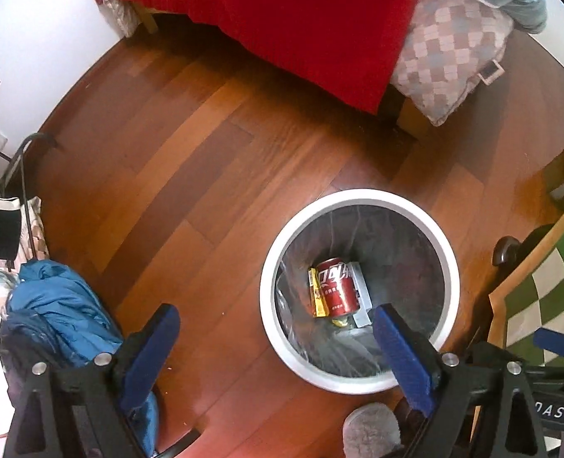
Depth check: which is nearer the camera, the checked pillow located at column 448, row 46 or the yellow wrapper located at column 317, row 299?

checked pillow

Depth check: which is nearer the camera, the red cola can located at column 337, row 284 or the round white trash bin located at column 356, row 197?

round white trash bin

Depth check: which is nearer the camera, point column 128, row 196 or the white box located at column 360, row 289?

white box located at column 360, row 289

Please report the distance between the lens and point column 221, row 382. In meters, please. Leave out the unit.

0.482

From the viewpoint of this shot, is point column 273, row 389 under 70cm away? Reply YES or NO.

YES

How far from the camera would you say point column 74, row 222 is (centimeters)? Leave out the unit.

63.9

